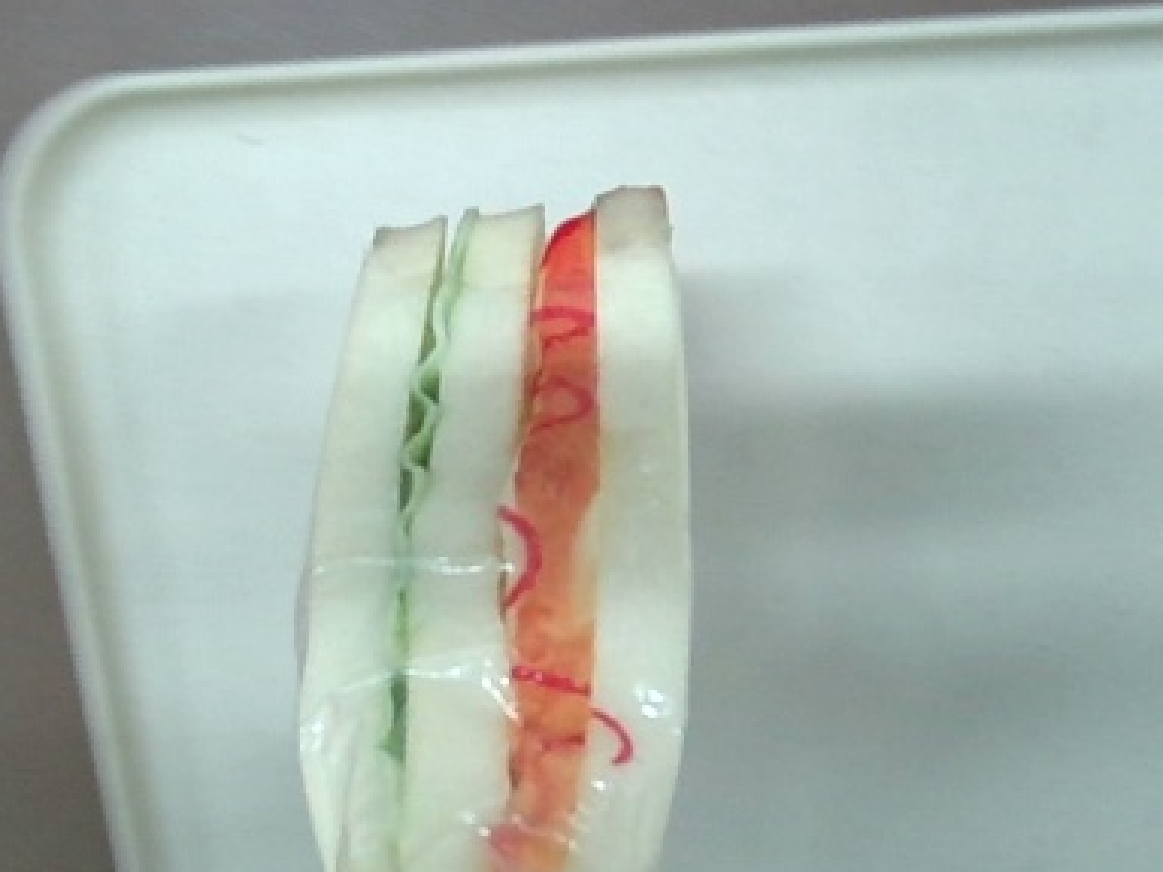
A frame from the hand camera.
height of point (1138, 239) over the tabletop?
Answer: around 0.0 cm
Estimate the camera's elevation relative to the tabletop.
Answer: around 26.5 cm
